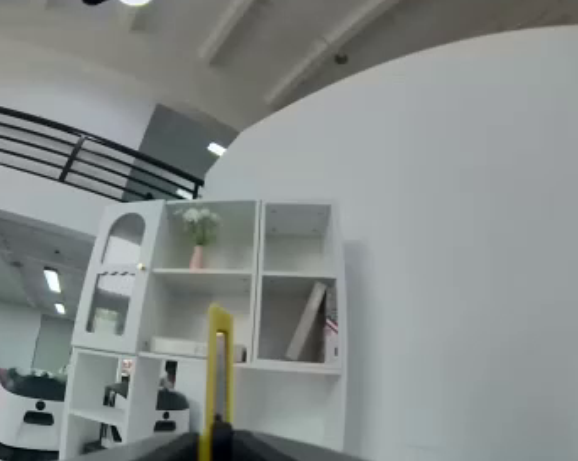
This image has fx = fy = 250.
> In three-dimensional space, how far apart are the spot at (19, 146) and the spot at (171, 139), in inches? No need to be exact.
roughly 96 in
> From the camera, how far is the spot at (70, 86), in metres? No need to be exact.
About 2.54 m from the camera.
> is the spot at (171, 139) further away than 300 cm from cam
Yes.
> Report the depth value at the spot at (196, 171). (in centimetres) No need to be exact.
Maybe 448 cm.
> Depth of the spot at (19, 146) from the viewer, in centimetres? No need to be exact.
Depth: 182 cm.
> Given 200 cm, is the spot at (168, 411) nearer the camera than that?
Yes.
